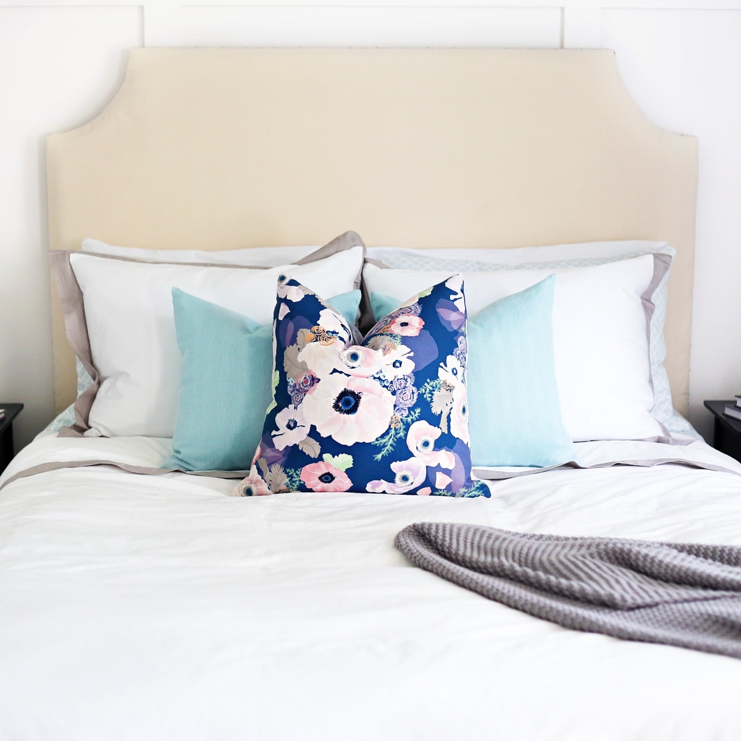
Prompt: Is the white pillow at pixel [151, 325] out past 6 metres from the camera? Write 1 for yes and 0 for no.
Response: 0

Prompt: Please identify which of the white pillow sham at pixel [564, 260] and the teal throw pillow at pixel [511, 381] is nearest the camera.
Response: The teal throw pillow

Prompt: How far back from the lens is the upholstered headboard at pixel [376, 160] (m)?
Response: Roughly 2.82 metres

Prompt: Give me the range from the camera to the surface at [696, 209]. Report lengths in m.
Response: Roughly 2.89 metres

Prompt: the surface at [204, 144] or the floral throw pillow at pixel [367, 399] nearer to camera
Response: The floral throw pillow at pixel [367, 399]

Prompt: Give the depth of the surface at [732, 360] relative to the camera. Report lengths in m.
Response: Roughly 2.95 metres

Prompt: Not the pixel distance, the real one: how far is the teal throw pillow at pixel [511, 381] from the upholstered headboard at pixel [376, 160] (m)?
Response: Roughly 0.82 metres

